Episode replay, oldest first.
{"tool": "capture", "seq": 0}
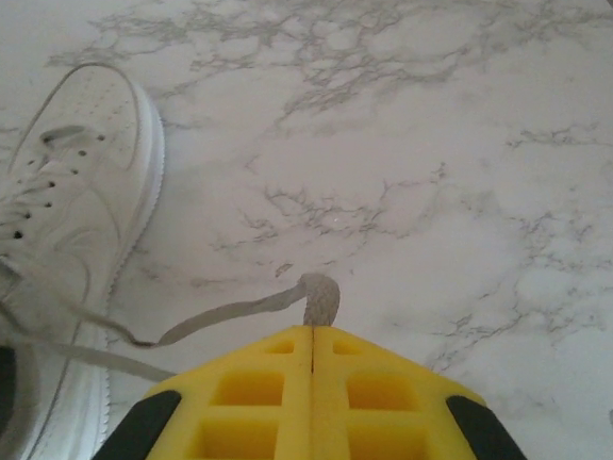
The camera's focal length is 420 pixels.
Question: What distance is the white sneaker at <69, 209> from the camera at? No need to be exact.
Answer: 0.22 m

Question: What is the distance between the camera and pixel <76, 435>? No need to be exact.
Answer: 0.21 m

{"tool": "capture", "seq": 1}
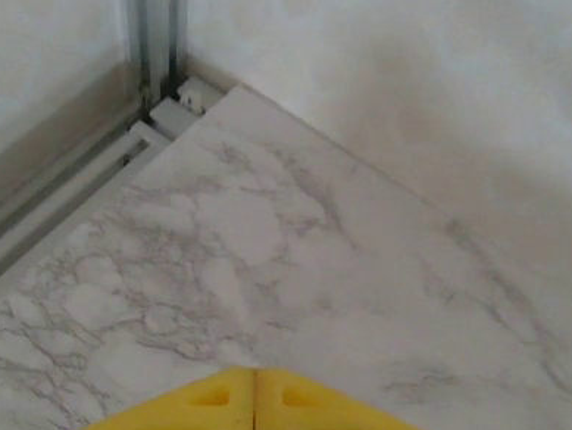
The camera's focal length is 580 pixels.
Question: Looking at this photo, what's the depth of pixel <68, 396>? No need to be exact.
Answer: 0.28 m

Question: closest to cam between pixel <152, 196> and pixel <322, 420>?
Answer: Pixel <322, 420>

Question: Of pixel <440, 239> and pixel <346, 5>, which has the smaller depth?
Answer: Pixel <346, 5>

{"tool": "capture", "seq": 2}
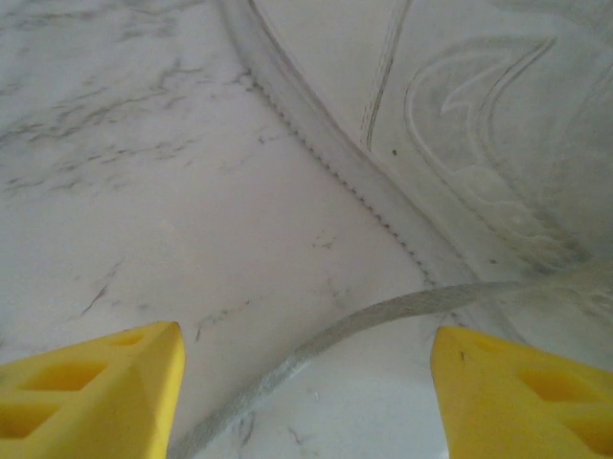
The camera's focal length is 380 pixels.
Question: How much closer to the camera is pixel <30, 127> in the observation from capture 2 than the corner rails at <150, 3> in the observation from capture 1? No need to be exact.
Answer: 0.23 m

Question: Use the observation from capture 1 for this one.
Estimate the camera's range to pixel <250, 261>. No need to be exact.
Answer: 0.33 m

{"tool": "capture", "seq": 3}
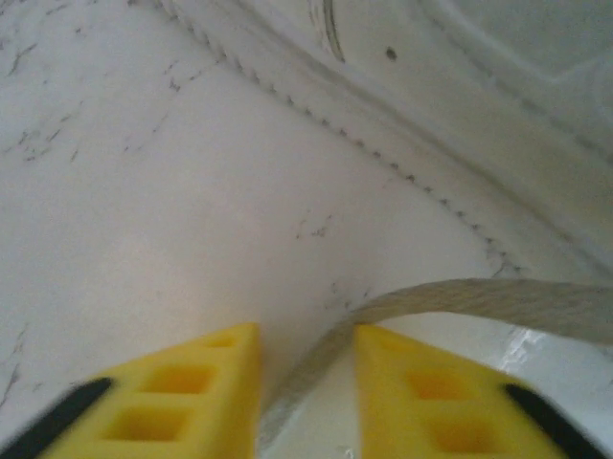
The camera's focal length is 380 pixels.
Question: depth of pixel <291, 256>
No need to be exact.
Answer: 0.09 m

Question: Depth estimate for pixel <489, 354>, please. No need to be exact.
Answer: 0.09 m

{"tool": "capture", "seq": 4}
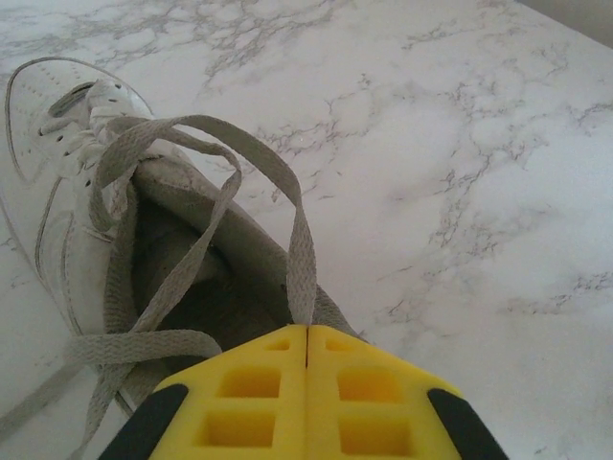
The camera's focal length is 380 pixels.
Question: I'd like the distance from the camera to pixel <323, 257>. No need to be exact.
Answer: 0.23 m

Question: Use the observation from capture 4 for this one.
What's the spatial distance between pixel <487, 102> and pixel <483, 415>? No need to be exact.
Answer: 0.26 m

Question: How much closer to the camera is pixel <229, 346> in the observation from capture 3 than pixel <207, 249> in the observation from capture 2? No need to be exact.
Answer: 0.06 m

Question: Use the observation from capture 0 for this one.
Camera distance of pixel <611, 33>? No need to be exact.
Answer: 0.42 m

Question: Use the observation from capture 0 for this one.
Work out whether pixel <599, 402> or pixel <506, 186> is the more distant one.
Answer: Pixel <506, 186>

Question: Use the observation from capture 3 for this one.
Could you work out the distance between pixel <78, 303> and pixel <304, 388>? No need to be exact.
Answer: 0.06 m

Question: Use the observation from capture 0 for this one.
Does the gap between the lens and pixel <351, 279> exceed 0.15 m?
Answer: Yes

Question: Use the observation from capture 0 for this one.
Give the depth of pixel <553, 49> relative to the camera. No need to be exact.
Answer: 0.40 m

